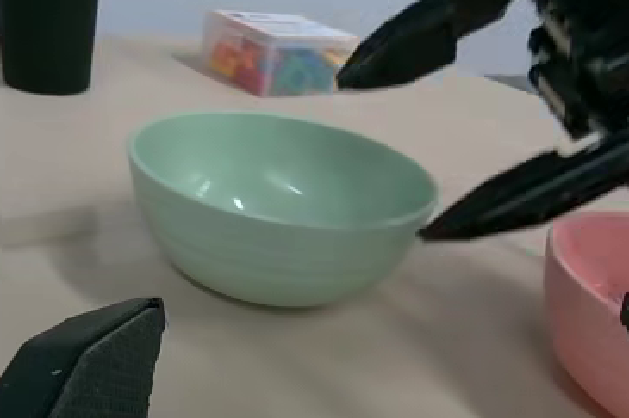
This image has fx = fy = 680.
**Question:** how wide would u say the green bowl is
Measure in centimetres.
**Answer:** Around 11.3 centimetres.

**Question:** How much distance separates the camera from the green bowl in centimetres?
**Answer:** Around 36.4 centimetres.

